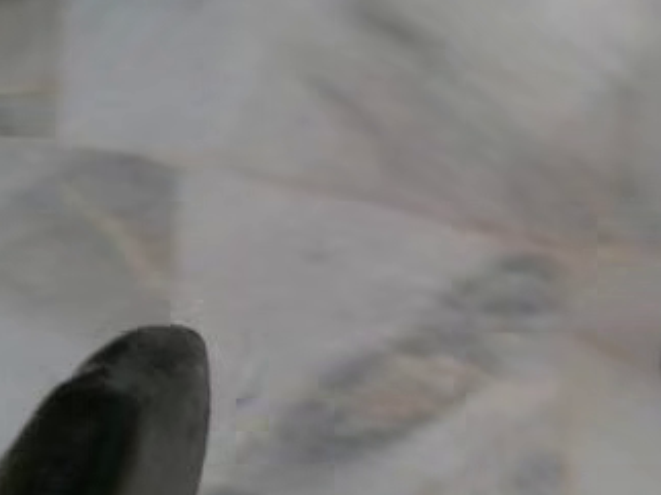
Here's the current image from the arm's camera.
I want the depth gap: how far behind point column 592, row 403 is point column 148, row 315 (cm)? Leave out the unit. -> 10.0
Tell me how far into the scene point column 335, row 60 sits, measured from the camera. (Unit: cm) Leave out the unit. -> 81.7
Estimate the camera's range to point column 17, row 263. (Unit: cm) Leave out the unit. -> 80.4
Which one is more distant from the lens: point column 177, row 72 or point column 72, row 448? -> point column 177, row 72
camera to point column 639, row 210 distance pls
(Unit: cm) Leave out the unit. -> 69.7
Please estimate how far point column 639, row 210 lies from point column 148, row 315. (Unit: cm) Leave out the unit. -> 42.9
how far apart point column 592, row 403 and point column 177, row 72
(Unit: cm) Leave out the unit. -> 50.5
